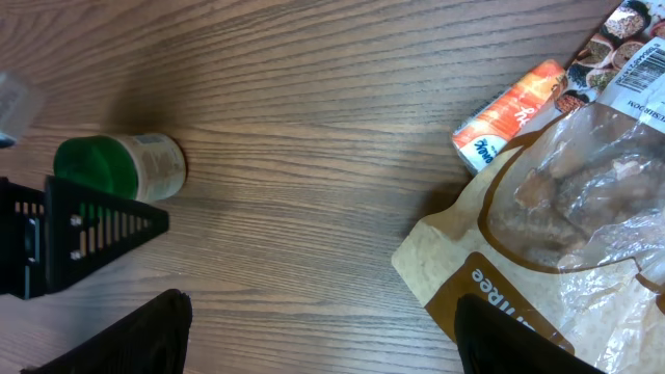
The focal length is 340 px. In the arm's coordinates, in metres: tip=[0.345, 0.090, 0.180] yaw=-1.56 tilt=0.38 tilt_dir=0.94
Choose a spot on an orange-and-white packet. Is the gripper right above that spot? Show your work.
Orange-and-white packet: at (488, 130)
Going straight down, the gripper lands at: (402, 183)
Error right in the picture ≈ 0.057 m
Error up in the picture ≈ 0.044 m
Picture right, in the arm's axes = (cos(yaw), sin(yaw)) = (cos(-1.56), sin(-1.56)) = (0.011, -1.000)
Picture up, in the arm's axes = (-sin(yaw), cos(yaw)) = (1.000, 0.011)
Move = error right × picture right + error up × picture up = 0.057 × (0.011, -1.000) + 0.044 × (1.000, 0.011) = (0.045, -0.057) m
Goal = tip + move = (0.345, 0.090) + (0.045, -0.057) = (0.390, 0.033) m
Distance to move = √(0.045² + (-0.057)²) = 0.073 m
Lined up (within 0.02 m)? 0.073 ≥ 0.02, so no
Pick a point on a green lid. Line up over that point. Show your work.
Green lid: at (94, 162)
Going straight down, the gripper lands at: (402, 183)
Error right in the picture ≈ -0.222 m
Error up in the picture ≈ 0.018 m
Picture right, in the arm's axes = (cos(yaw), sin(yaw)) = (cos(-1.56), sin(-1.56)) = (0.011, -1.000)
Picture up, in the arm's axes = (-sin(yaw), cos(yaw)) = (1.000, 0.011)
Move = error right × picture right + error up × picture up = -0.222 × (0.011, -1.000) + 0.018 × (1.000, 0.011) = (0.016, 0.222) m
Goal = tip + move = (0.345, 0.090) + (0.016, 0.222) = (0.361, 0.312) m
Distance to move = √(0.016² + 0.222²) = 0.223 m
Lined up before moving (within 0.02 m)? 0.223 ≥ 0.02, so no
